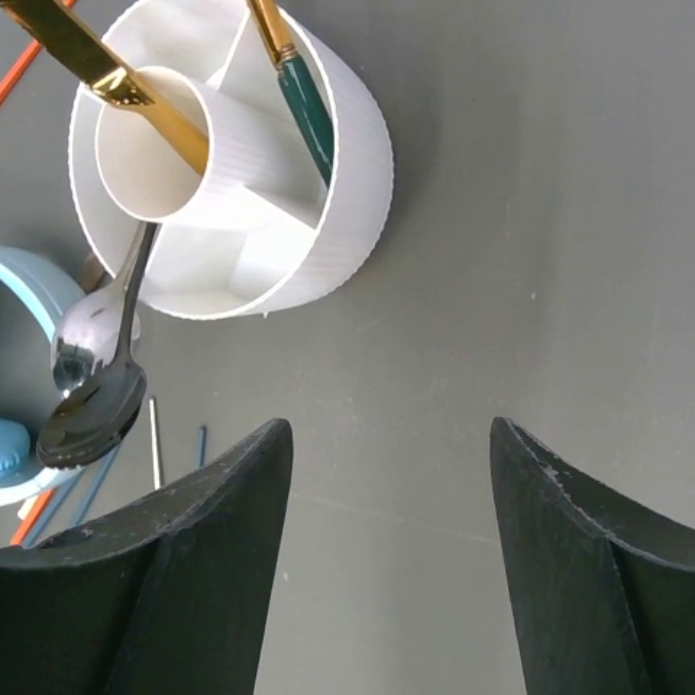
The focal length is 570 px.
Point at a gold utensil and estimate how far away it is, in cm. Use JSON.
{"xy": [67, 39], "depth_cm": 20.9}
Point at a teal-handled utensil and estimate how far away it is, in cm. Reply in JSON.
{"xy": [296, 80], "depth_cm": 24.3}
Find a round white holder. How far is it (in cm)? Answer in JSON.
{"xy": [309, 235], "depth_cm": 24.5}
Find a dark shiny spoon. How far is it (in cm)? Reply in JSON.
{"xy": [96, 416], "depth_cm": 22.2}
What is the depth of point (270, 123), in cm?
26.5
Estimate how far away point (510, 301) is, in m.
0.311
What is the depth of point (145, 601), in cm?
6.2
